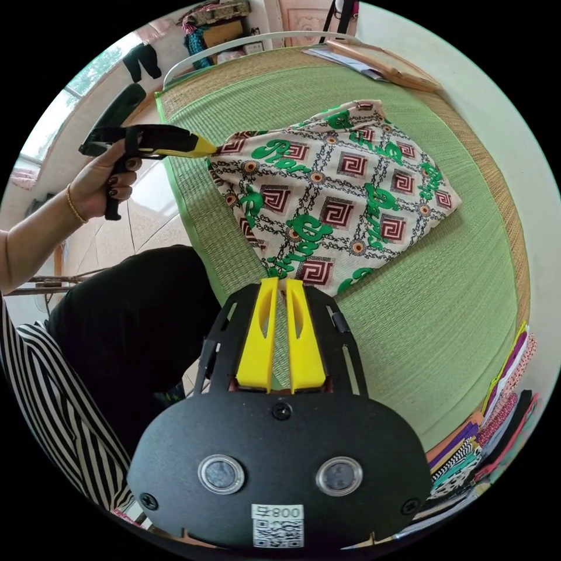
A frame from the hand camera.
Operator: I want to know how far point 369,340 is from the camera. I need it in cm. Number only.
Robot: 24.6
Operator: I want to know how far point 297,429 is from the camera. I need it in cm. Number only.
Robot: 3.9
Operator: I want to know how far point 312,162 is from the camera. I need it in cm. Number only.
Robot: 22.7
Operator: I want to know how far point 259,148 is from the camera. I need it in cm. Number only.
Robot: 22.2
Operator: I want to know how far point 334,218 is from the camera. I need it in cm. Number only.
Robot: 23.7
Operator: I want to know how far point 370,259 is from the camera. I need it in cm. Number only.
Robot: 23.7
